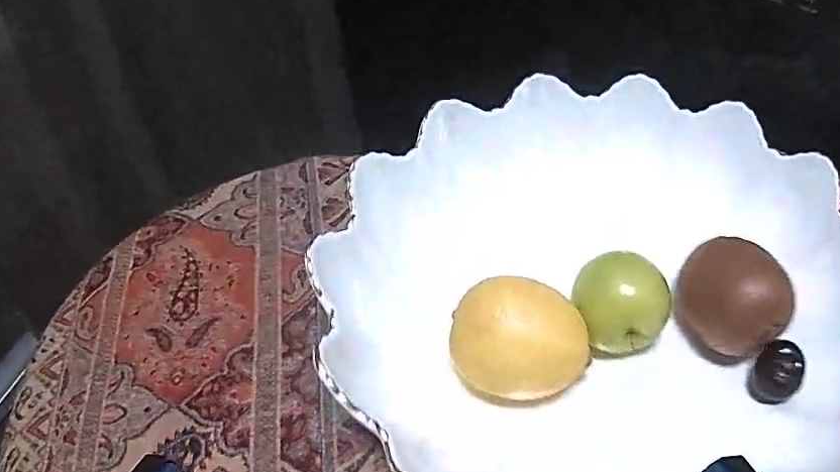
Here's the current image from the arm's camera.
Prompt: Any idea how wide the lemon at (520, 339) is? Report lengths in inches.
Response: Roughly 2.4 in

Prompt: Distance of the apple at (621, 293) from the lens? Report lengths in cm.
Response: Roughly 28.0 cm

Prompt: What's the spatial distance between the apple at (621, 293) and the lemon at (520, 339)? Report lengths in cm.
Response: Roughly 5.6 cm

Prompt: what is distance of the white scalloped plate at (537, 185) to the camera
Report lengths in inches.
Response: Roughly 14.1 in

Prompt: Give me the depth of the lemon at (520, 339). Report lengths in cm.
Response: Roughly 26.1 cm

